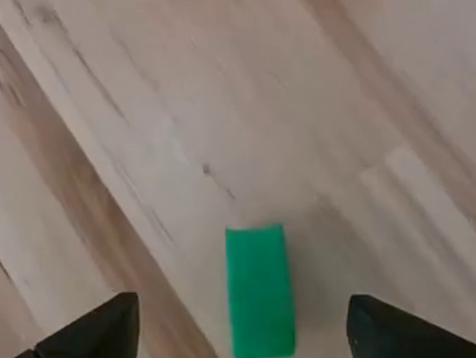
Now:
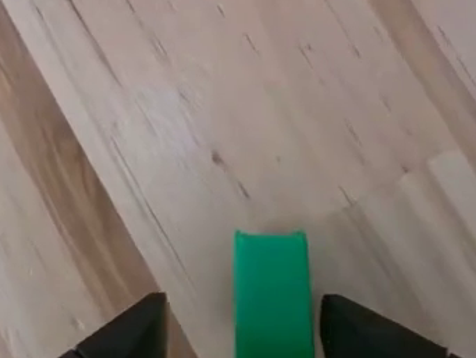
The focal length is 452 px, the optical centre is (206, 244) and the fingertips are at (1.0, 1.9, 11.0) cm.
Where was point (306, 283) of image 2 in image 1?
[284, 264]
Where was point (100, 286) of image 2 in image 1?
[120, 282]
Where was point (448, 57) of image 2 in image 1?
[395, 71]
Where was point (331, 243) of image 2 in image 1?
[307, 230]
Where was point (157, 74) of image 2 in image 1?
[154, 106]
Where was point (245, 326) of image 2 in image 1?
[238, 304]
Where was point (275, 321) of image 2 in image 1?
[261, 296]
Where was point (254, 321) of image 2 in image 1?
[244, 299]
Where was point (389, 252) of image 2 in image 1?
[357, 236]
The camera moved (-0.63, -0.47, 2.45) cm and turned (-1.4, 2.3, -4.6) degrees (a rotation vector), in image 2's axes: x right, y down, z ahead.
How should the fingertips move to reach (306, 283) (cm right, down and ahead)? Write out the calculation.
Match in image 1: (284, 264)
Lens distortion: small
Without the rotation = (284, 264) rotated by (1.4, -2.3, 4.6) degrees = (264, 258)
Shift in x = 264 - 306 = -42 px
Pixels from centre = 264 - 206 = 58 px
Depth = (focal length * move right - pixels from centre * move ahead) / shift = (452 * (-0.63) - 58 * 2.45) / (-42) = (-284.76 - 142.1) / (-42) = -426.86 / (-42) = 10.2 cm
Right of the camera = (x - centre x) * depth / focal length = (306 - 206) * 10.2 / 452 = 2.3 cm
Down from the camera = (y - centre y) * depth / focal length = (283 - 244) * 10.2 / 452 = 0.9 cm
Offset = (right, down, depth) - fingertips = (2.3, 0.9, 10.2) - (1.0, 1.9, 11.0) = (1.3, -1.0, -0.8) cm
Is that point where the fingertips would close? maybe
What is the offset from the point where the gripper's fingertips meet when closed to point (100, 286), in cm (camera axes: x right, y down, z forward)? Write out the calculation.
Match in image 1: (120, 282)
Lens distortion: small
Without the rotation = (120, 282) rotated by (1.4, -2.3, 4.6) degrees = (99, 263)
Shift in y = 263 - 286 = -23 px
Pixels from centre = 263 - 244 = 19 px
Depth = (focal length * move down - pixels from centre * move ahead) / shift = (452 * (-0.47) - 19 * 2.45) / (-23) = (-212.44 - 46.55) / (-23) = -258.99 / (-23) = 11.3 cm
Right of the camera = (x - centre x) * depth / focal length = (100 - 206) * 11.3 / 452 = -2.7 cm
Down from the camera = (y - centre y) * depth / focal length = (286 - 244) * 11.3 / 452 = 1.1 cm
Offset = (right, down, depth) - fingertips = (-2.7, 1.1, 11.3) - (1.0, 1.9, 11.0) = (-3.7, -0.8, 0.3) cm
Is that point where the fingertips would close? maybe
